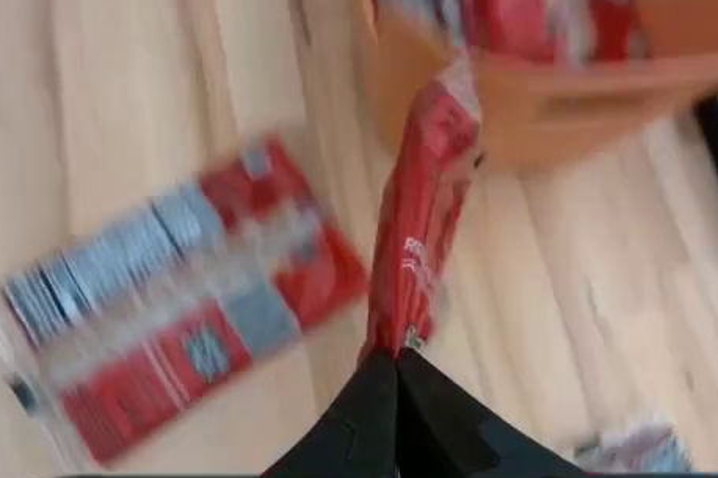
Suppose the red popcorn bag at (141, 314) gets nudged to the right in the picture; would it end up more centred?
yes
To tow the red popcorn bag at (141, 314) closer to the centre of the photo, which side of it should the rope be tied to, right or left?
right
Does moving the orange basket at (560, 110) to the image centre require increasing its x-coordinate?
no
